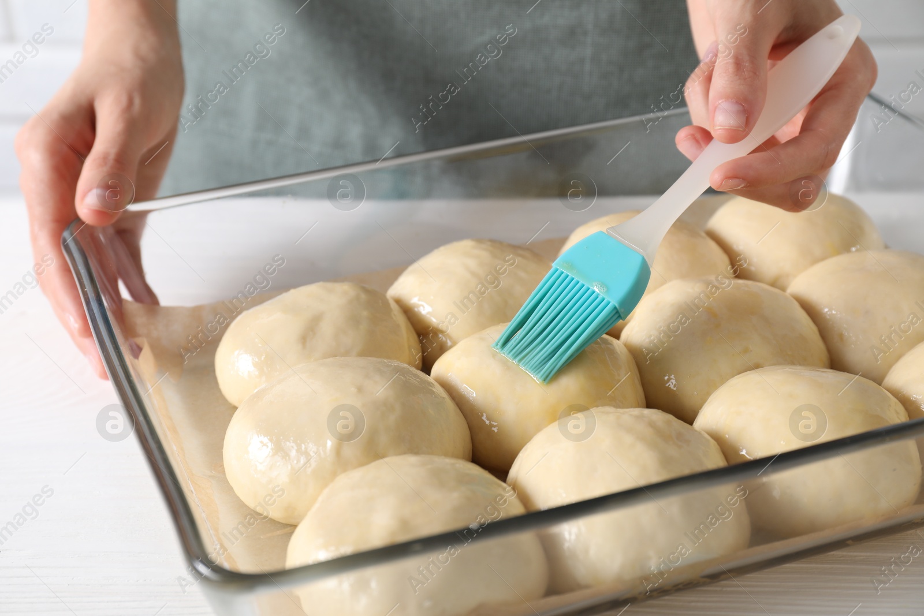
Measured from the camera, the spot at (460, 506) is 30.4 cm away.
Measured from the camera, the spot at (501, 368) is 36.4 cm away.
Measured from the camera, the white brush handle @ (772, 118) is 37.1 cm away.
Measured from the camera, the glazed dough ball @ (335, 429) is 33.5 cm away.
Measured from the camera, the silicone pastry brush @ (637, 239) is 36.0 cm away.
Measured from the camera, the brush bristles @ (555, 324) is 35.5 cm away.
